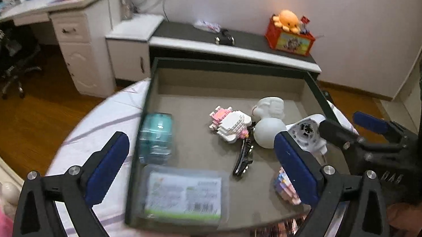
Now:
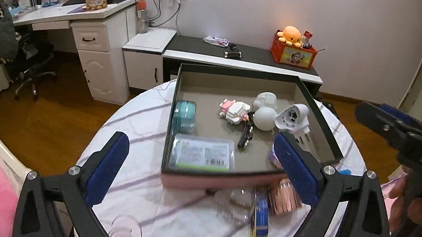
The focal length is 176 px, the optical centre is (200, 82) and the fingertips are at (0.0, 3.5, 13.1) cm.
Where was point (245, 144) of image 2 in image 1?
[243, 171]
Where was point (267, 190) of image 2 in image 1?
[270, 232]
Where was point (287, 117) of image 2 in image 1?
[299, 132]
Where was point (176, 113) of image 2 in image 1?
[145, 134]
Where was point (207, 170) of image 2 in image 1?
[189, 219]
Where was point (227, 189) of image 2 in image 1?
[219, 234]
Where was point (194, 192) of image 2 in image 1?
out of view
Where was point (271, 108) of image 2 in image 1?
[277, 119]
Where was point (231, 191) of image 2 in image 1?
out of view
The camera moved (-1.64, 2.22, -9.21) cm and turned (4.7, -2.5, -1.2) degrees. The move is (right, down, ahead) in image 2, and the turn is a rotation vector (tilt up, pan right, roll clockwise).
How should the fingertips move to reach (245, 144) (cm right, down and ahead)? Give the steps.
Same point in image 1: (243, 171)
Lens distortion: too large to triangulate
Depth ≈ 26.9 cm
Right of the camera ≈ 7.4 cm
Down from the camera ≈ 10.1 cm
From the fingertips = (right, down, depth) − fingertips = (7.4, 10.1, 26.9) − (0.0, 3.5, 13.1) = (7.4, 6.6, 13.8) cm
If I closed now, would that point be between the fingertips? no
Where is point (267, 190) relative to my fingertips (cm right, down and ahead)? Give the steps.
Same point in image 1: (270, 232)
Lens distortion: too large to triangulate
Depth ≈ 20.4 cm
Right of the camera ≈ 9.6 cm
Down from the camera ≈ 15.5 cm
From the fingertips = (right, down, depth) − fingertips = (9.6, 15.5, 20.4) − (0.0, 3.5, 13.1) = (9.6, 12.0, 7.3) cm
If I closed now, would that point be between the fingertips? no
